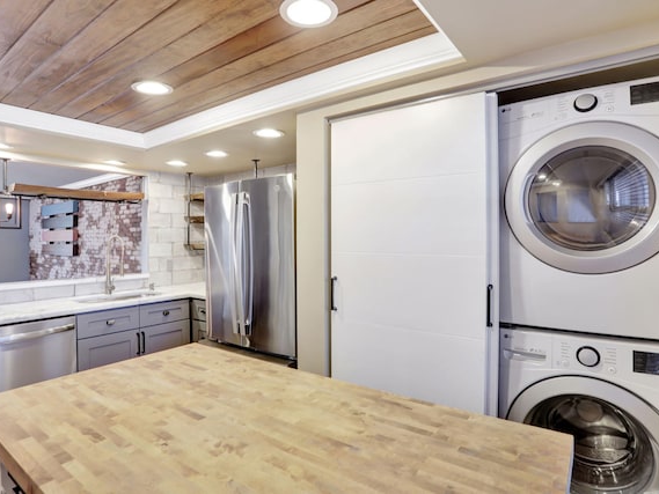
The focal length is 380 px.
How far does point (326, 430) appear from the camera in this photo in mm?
952

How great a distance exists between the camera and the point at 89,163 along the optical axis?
3.58 meters

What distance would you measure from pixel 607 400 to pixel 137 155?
3530 mm

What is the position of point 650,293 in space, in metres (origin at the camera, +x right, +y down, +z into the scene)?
(1.18, 0.17, 1.36)

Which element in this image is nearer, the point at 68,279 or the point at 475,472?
the point at 475,472

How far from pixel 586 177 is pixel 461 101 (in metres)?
0.60

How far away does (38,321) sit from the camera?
261cm

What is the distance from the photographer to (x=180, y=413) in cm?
106

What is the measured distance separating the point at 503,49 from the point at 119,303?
3089mm

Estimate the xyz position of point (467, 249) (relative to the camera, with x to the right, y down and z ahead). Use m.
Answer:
(0.61, 0.01, 1.64)

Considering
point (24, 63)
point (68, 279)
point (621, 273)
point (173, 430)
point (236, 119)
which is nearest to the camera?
point (173, 430)

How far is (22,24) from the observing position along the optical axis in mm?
1478

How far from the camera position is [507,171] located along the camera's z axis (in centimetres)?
166

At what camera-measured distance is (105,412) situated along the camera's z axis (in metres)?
1.07

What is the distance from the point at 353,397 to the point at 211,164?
3.12 m

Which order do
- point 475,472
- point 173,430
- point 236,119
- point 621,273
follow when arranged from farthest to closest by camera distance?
point 236,119, point 621,273, point 173,430, point 475,472

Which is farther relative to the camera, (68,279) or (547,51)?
(68,279)

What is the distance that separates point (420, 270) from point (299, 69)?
117 cm

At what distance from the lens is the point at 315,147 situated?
83.4 inches

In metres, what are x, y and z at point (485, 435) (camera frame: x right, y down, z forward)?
(0.38, 0.46, 0.91)

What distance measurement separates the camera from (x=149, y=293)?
12.2 feet

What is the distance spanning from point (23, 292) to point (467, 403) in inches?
135

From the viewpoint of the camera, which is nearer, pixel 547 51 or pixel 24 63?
pixel 547 51
